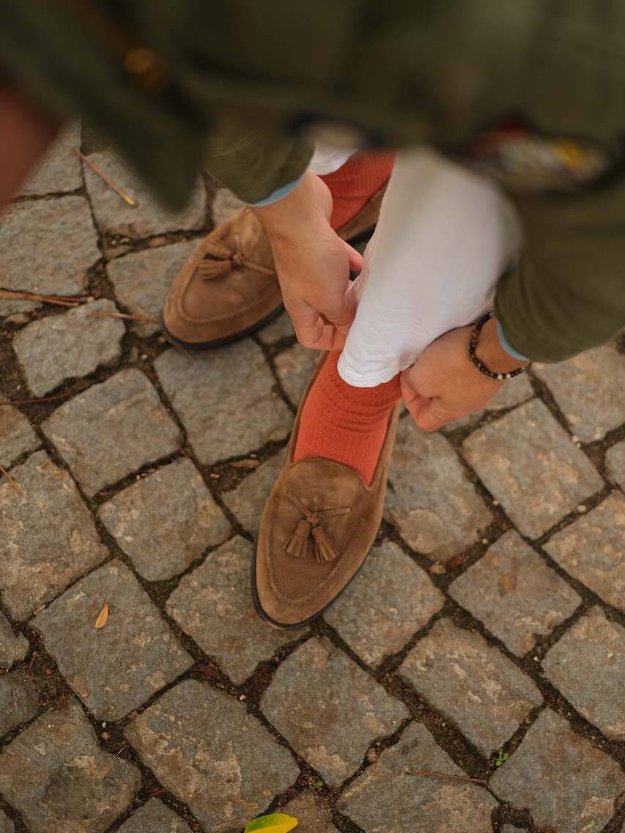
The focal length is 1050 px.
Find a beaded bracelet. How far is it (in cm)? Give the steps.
Location: (478, 360)
Opposite edges: (472, 327), (503, 381)
Size in pixels = √((503 − 472)² + (381 − 327)²) = 62 px
Real size ≈ 4.5 cm
Distance from the camera = focal length × real size / size in pixels = 1050 × 4.5 / 62 = 76.2 cm
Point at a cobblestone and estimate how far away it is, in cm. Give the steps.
Location: (111, 646)
Opposite edges: (75, 585), (146, 698)
Size in pixels = √((146 − 75)² + (698 − 585)²) = 133 px
Real size ≈ 11.8 cm
Distance from the camera = focal length × real size / size in pixels = 1050 × 11.8 / 133 = 93.2 cm
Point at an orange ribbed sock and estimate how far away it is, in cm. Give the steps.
Location: (345, 420)
Opposite edges: (335, 460), (338, 353)
Size in pixels = √((338 − 335)² + (460 − 353)²) = 107 px
Real size ≈ 9.6 cm
Distance from the camera = focal length × real size / size in pixels = 1050 × 9.6 / 107 = 94.2 cm
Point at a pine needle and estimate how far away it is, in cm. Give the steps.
Location: (446, 776)
Opposite edges: (405, 771), (487, 782)
Size in pixels = √((487 − 405)² + (782 − 771)²) = 83 px
Real size ≈ 7.2 cm
Distance from the camera = focal length × real size / size in pixels = 1050 × 7.2 / 83 = 91.1 cm
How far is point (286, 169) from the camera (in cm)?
74.6
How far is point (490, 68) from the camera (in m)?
0.54
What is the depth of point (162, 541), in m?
0.96
